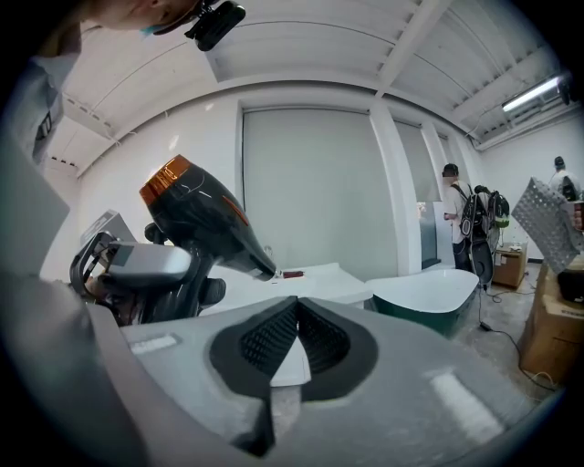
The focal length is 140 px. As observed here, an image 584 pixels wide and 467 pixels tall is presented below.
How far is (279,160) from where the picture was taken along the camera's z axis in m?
1.316

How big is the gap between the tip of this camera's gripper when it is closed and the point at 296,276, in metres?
0.947

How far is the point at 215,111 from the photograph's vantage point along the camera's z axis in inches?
44.25

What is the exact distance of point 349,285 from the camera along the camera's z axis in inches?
28.11

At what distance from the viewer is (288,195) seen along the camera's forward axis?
4.278 feet

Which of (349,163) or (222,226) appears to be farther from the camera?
(349,163)

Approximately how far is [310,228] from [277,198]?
0.427 meters

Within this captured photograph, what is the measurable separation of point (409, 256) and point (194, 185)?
1730mm

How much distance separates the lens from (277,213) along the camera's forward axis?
4.230ft

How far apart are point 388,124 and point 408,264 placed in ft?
5.425

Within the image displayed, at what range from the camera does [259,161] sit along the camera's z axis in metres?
1.305

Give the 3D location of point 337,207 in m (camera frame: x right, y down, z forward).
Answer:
(0.431, -0.220, 1.328)

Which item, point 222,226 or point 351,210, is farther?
point 351,210

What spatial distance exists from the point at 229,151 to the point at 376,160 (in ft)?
5.245

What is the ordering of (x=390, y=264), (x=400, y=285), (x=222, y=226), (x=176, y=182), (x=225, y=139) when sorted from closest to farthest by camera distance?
(x=176, y=182) < (x=222, y=226) < (x=400, y=285) < (x=225, y=139) < (x=390, y=264)

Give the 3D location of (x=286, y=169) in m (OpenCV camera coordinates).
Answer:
(-0.078, -0.606, 1.315)

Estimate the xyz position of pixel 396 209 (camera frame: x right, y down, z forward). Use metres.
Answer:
(1.148, -0.226, 1.327)

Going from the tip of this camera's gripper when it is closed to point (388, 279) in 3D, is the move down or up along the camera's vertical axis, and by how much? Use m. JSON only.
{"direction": "down", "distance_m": 0.423}

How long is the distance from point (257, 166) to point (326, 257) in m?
1.137

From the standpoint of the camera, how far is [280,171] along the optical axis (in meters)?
1.311

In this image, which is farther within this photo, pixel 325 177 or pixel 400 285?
pixel 325 177

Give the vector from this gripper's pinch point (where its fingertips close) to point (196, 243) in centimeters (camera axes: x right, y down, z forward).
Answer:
(-9.0, -3.9, 1.5)

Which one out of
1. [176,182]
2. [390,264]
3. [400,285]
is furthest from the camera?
[390,264]

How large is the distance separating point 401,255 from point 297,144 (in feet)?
5.475

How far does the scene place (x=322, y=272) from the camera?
1073 millimetres

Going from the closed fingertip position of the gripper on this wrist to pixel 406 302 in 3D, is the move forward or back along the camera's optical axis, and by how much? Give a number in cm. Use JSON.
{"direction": "forward", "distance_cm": 60.0}

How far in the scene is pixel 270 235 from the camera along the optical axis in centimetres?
127.4
